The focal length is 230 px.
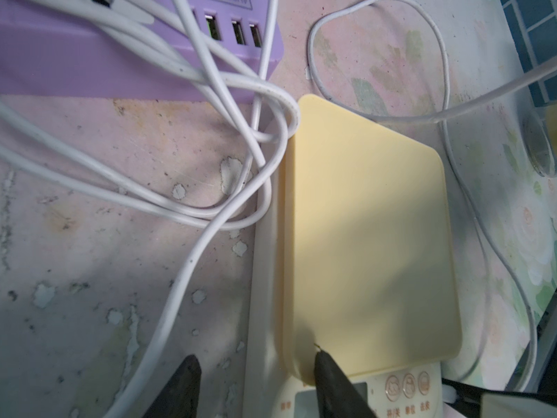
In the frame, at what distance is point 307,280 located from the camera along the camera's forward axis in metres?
0.10

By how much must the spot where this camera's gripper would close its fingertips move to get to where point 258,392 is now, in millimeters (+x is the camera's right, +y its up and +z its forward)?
(0, -18, 5)

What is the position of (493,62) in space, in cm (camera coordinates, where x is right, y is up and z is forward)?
(30.9, 19.8, 38.8)

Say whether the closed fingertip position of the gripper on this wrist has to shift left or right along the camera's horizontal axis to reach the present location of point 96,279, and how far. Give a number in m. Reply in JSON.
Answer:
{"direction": "left", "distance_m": 0.064}

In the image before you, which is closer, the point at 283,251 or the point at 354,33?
the point at 283,251

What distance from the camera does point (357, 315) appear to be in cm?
11.3

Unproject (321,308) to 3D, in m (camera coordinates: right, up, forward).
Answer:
(0.018, -0.041, 0.103)

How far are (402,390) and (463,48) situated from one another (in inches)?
15.36

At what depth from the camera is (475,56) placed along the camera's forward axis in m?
0.36

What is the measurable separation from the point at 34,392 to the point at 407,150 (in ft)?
0.69

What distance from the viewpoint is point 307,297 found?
0.10 metres

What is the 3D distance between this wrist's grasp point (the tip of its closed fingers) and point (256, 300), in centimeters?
2.4

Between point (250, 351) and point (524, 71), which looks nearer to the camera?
point (250, 351)

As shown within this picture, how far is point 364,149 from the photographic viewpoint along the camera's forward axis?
5.53 inches

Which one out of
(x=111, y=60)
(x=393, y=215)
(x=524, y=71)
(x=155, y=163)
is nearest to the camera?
(x=111, y=60)

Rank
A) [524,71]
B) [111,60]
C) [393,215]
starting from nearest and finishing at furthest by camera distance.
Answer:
1. [111,60]
2. [393,215]
3. [524,71]

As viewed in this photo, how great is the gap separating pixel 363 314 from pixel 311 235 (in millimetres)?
45

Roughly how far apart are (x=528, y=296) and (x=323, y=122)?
36.5 cm

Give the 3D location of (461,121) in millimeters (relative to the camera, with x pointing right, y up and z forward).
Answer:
(207, 92, 297)

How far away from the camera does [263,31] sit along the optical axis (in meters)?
0.12

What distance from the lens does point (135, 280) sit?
0.302 ft

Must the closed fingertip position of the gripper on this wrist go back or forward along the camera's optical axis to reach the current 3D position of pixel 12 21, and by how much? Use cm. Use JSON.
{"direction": "back", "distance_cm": 2.7}

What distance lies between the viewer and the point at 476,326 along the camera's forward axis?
0.766ft

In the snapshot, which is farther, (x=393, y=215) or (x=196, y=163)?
(x=393, y=215)

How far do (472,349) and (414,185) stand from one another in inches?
6.74

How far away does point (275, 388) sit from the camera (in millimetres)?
95

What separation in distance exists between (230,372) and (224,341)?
1.3cm
